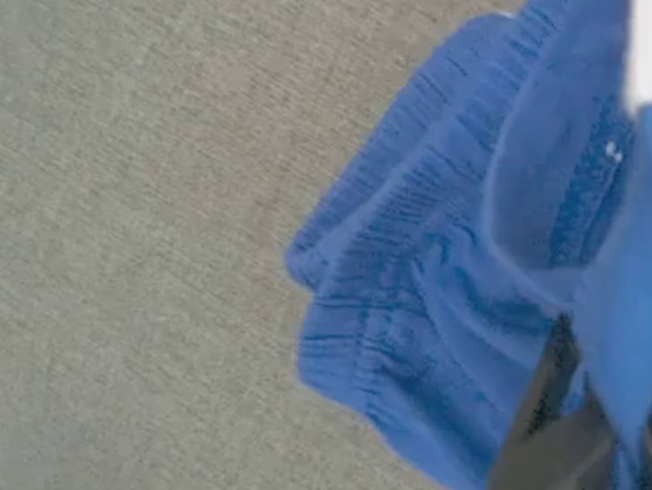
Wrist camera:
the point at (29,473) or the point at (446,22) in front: the point at (446,22)
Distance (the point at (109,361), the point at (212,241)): 4.4 cm
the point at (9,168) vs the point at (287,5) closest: the point at (287,5)
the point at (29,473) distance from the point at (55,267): 5.7 cm
